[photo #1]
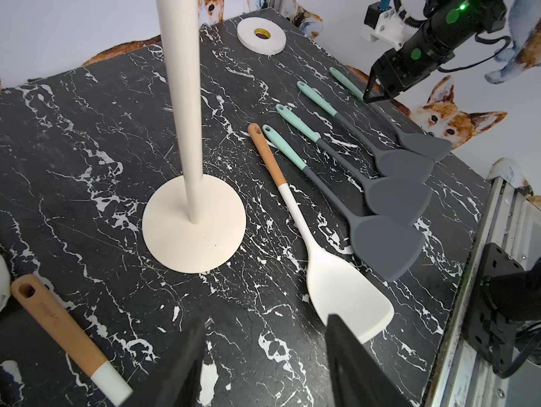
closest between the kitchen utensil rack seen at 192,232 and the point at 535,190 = the kitchen utensil rack seen at 192,232
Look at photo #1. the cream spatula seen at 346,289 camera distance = 306 mm
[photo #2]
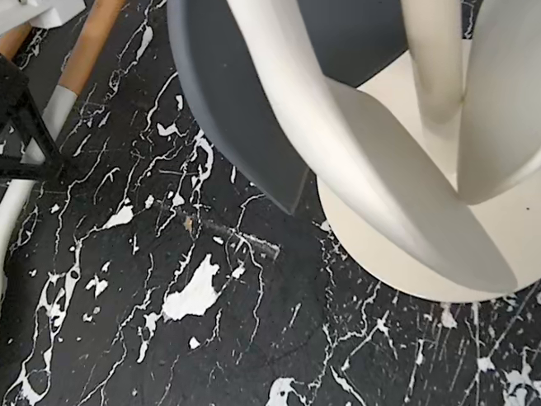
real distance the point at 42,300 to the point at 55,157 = 87 mm
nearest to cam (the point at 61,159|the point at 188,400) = the point at 188,400
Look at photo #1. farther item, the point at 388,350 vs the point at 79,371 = the point at 388,350
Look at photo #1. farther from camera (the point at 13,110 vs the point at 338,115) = the point at 338,115
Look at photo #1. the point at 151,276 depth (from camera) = 276 mm
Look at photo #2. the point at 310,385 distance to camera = 295 mm
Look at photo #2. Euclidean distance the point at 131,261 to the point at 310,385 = 130 mm
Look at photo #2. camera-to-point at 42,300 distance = 361 mm
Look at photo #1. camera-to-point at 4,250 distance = 250 mm
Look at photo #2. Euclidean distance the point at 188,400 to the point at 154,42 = 231 mm
